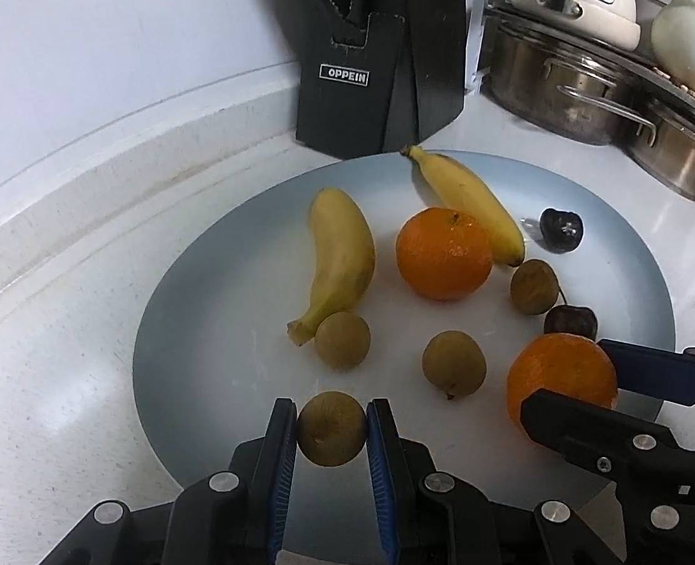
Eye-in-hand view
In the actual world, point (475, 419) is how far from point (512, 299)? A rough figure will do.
70 mm
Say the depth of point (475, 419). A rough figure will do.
145 mm from the camera.
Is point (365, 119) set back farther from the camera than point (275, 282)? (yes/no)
yes
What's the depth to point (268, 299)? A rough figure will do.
About 184 mm.
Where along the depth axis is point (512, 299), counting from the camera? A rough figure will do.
185 mm or so.
